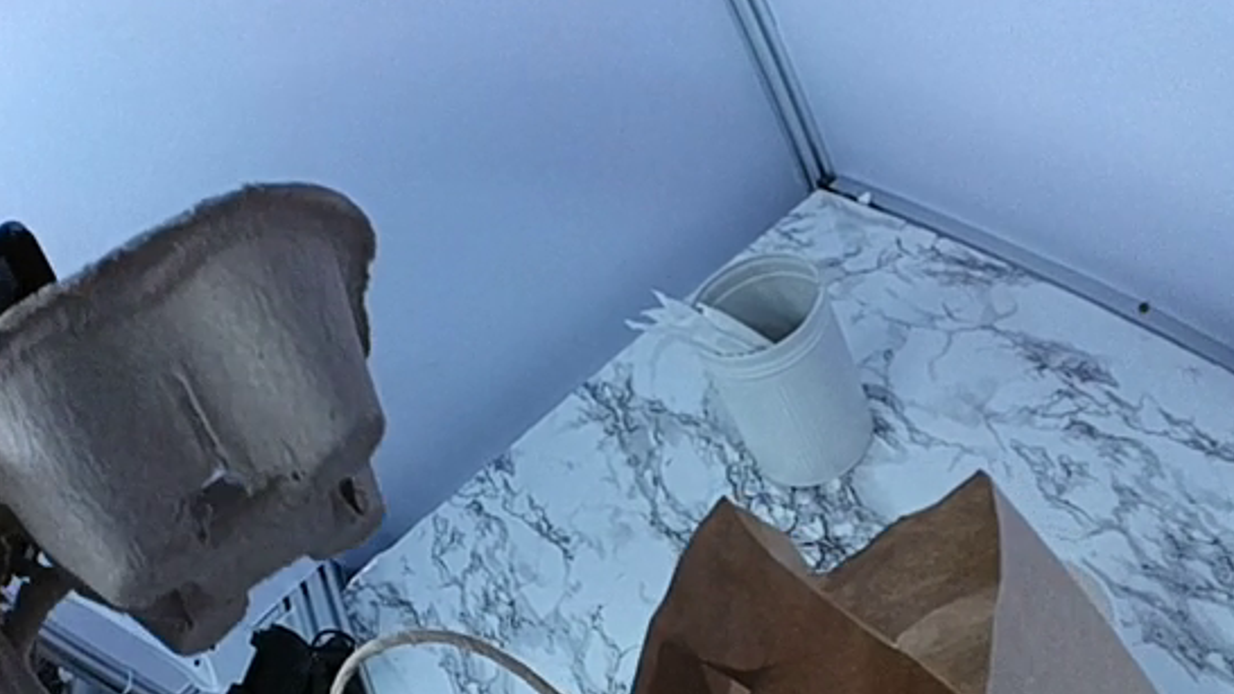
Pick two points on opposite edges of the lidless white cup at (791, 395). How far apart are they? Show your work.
True size ≈ 18.0 cm
Endpoints: (740, 264), (825, 481)
Apparent size = √((825 − 740)² + (481 − 264)²) = 233 px
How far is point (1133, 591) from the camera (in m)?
0.425
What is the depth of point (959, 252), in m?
0.687
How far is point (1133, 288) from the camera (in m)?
0.565
